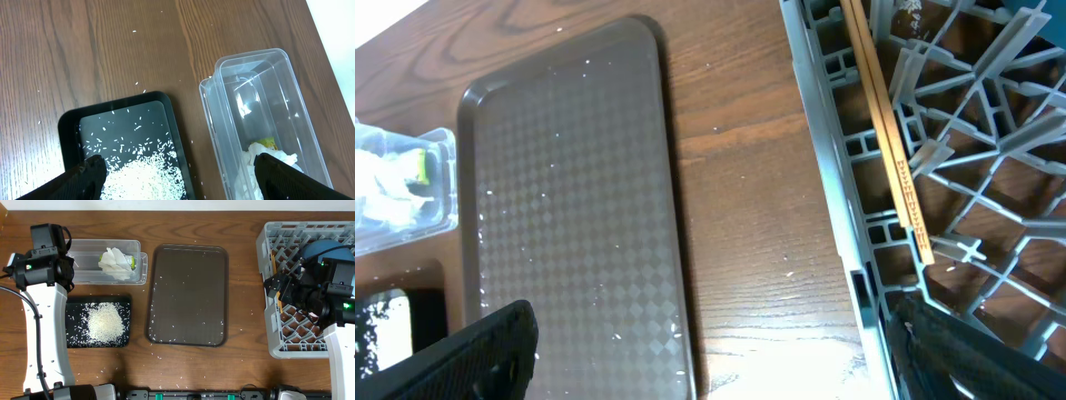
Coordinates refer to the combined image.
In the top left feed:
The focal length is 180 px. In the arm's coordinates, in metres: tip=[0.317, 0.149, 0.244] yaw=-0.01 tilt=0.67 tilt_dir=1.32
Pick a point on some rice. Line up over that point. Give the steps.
Rice: pixel (144, 180)
Going straight down, the gripper lands at: (152, 143)
Error right in the image ≈ -0.013 m
Error up in the image ≈ -0.065 m
Image right, in the arm's axes = (cos(yaw), sin(yaw)) = (cos(-0.01), sin(-0.01)) = (1.000, -0.010)
Image up, in the arm's axes = (-sin(yaw), cos(yaw)) = (0.010, 1.000)
Move = error right · image right + error up · image up = -0.013 · (1.000, -0.010) + (-0.065) · (0.010, 1.000) = (-0.014, -0.065) m
Goal = tip + move = (0.317, 0.149) + (-0.014, -0.065) = (0.303, 0.084) m
Length of the move = √((-0.014)² + (-0.065)²) = 0.066 m
Lined up already (within 0.02 m)? 0.066 ≥ 0.02, so no
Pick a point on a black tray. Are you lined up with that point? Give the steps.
Black tray: pixel (70, 125)
Going straight down, the gripper lands at: (152, 143)
Error right in the image ≈ -0.142 m
Error up in the image ≈ 0.031 m
Image right, in the arm's axes = (cos(yaw), sin(yaw)) = (cos(-0.01), sin(-0.01)) = (1.000, -0.010)
Image up, in the arm's axes = (-sin(yaw), cos(yaw)) = (0.010, 1.000)
Move = error right · image right + error up · image up = -0.142 · (1.000, -0.010) + 0.031 · (0.010, 1.000) = (-0.142, 0.032) m
Goal = tip + move = (0.317, 0.149) + (-0.142, 0.032) = (0.175, 0.181) m
Length of the move = √((-0.142)² + 0.032²) = 0.146 m
Lined up (within 0.02 m)? 0.146 ≥ 0.02, so no
